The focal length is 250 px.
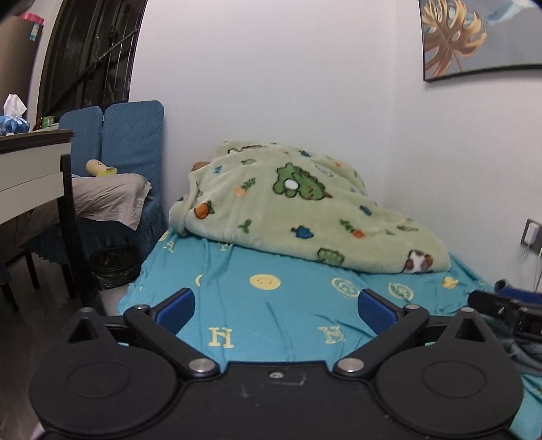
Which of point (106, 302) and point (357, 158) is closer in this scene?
point (106, 302)

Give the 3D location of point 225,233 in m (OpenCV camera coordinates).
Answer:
(-0.138, 0.003, 0.665)

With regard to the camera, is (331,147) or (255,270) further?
(331,147)

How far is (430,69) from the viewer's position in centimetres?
80.2

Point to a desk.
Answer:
(30, 176)

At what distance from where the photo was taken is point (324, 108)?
1152mm

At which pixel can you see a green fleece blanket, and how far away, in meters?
(304, 210), 0.713 meters

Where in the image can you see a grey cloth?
(111,200)

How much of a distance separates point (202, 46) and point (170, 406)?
137.8 centimetres

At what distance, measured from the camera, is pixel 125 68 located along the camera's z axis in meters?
0.994

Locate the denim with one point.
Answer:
(521, 348)

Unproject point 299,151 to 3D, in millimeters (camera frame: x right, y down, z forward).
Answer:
(103, -369, 1110)

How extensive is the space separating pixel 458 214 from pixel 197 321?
0.939 meters

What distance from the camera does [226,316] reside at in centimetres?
41.1

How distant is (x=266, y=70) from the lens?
1.054 m

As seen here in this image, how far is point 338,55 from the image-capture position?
1.054 metres

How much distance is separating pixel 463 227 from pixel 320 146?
78.4 centimetres

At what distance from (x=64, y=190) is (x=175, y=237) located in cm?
37.4

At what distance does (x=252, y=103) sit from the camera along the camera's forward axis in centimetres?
110.5

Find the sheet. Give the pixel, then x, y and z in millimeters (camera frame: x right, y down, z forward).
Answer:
(271,314), at (-11, 147, 429)

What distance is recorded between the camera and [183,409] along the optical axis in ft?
0.140

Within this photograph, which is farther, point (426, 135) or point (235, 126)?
point (235, 126)

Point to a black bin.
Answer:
(113, 267)
